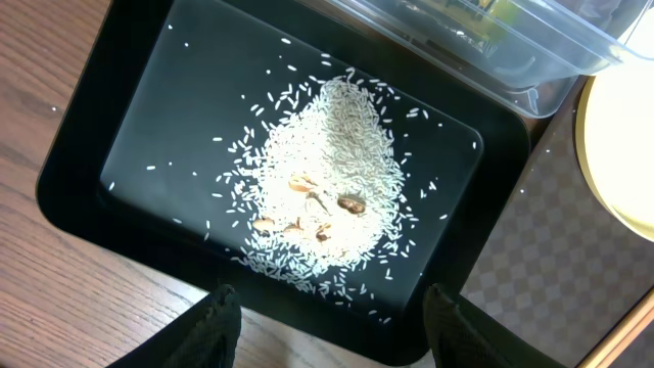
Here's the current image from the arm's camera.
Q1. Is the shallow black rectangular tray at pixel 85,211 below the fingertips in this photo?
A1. no

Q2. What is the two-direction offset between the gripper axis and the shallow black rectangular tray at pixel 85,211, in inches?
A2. 6.5 in left; 1.7 in down

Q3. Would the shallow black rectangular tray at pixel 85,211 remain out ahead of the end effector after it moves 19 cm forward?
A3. no

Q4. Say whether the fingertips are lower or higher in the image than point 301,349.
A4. higher

